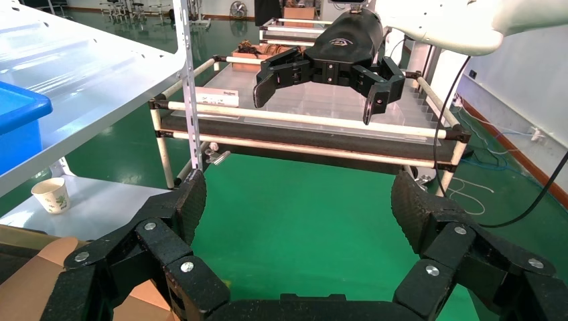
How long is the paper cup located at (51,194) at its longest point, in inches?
3.7 inches.
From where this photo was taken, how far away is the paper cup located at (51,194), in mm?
724 millimetres.
